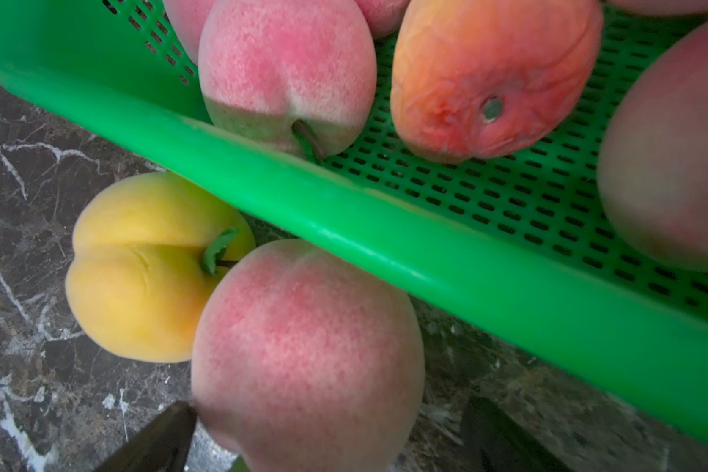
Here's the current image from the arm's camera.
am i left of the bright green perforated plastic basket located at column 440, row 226 Yes
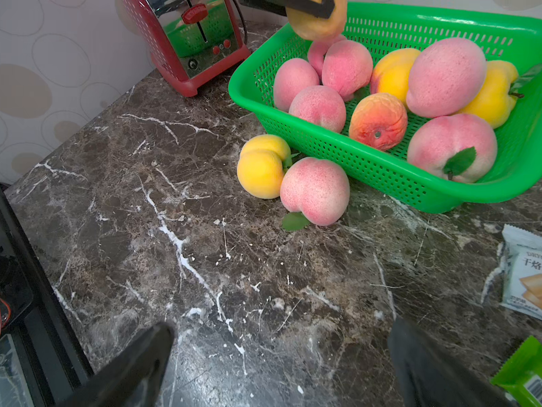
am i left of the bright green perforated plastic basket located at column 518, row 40 Yes
